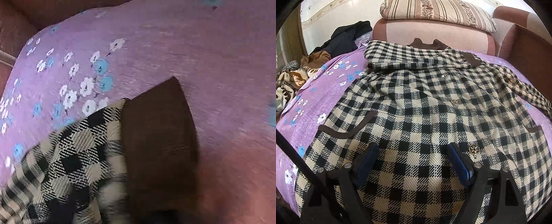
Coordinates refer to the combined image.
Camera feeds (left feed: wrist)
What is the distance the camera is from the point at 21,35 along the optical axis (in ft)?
1.804

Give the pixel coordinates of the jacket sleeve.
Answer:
(72, 173)

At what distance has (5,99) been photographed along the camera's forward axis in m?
0.458

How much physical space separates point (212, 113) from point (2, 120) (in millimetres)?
448

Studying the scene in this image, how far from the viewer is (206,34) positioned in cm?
14.1

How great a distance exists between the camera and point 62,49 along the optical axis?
0.994ft

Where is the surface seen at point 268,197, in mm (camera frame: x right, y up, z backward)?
(64, -38, -80)

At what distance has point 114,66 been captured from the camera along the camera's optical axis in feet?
0.635

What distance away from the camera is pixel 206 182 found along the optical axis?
4.04 inches

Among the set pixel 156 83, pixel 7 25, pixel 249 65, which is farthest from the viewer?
pixel 7 25

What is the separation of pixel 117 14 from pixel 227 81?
0.562ft

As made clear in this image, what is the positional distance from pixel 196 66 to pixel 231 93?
33 millimetres

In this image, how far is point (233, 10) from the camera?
0.435 ft

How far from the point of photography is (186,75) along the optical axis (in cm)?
13.8

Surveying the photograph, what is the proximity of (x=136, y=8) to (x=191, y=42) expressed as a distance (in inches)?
4.02

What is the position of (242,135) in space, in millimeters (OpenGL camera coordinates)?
(56, -11, -101)

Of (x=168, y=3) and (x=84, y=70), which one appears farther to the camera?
(x=84, y=70)

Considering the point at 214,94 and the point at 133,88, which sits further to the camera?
the point at 133,88
